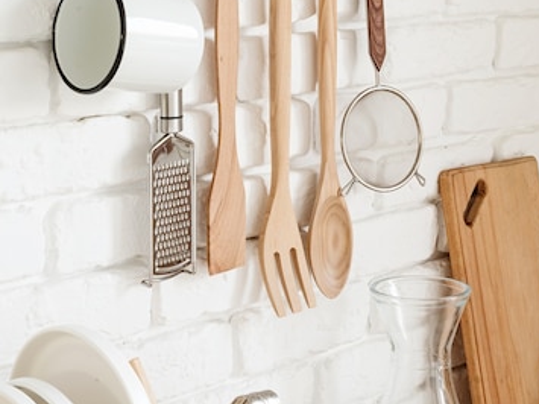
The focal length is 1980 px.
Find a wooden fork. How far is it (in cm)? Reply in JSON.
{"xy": [280, 196], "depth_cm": 169.5}
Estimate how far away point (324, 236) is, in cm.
174.3
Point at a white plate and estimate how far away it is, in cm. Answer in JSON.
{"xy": [99, 400], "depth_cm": 147.8}
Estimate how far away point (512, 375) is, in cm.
188.4
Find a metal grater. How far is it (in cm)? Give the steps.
Position in the image: (172, 195)
Endpoints: (169, 277), (172, 93)
Apparent size = sqrt((172 - 169)^2 + (277 - 93)^2) = 184 px
Physical size ≈ 15.0 cm
Depth = focal length * physical size / apparent size = 1980 * 15.0 / 184 = 161.4 cm
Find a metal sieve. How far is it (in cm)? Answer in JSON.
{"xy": [380, 113], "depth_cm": 177.0}
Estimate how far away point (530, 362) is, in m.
1.906
